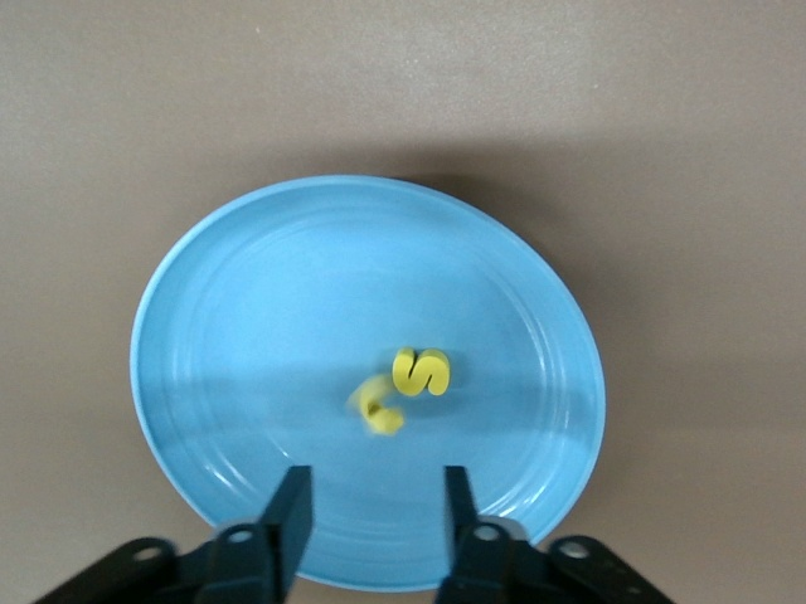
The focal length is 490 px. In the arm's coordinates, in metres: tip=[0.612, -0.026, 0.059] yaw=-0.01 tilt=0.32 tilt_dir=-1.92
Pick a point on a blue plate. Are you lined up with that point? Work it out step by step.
Blue plate: pixel (228, 315)
Going straight down, the gripper lands at: (397, 396)
Gap right in the picture ≈ -0.071 m
Gap up in the picture ≈ 0.039 m
Picture right, in the arm's axes = (cos(yaw), sin(yaw)) = (cos(-0.01), sin(-0.01)) = (1.000, -0.010)
Picture up, in the arm's axes = (-sin(yaw), cos(yaw)) = (0.010, 1.000)
Move = gap right × picture right + gap up × picture up = -0.071 × (1.000, -0.010) + 0.039 × (0.010, 1.000) = (-0.071, 0.040) m
Target = tip + move = (0.612, -0.026) + (-0.071, 0.040) = (0.541, 0.014) m
Distance to move = √((-0.071)² + 0.040²) = 0.081 m
Lined up (within 0.02 m)? 0.081 ≥ 0.02, so no
